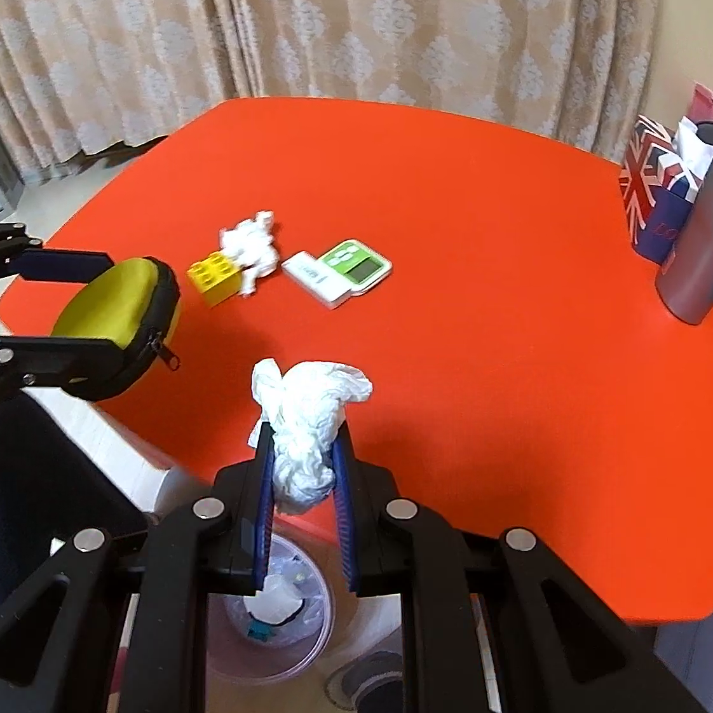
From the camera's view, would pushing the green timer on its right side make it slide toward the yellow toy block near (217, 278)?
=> yes
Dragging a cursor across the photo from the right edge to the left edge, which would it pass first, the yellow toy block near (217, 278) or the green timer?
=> the green timer
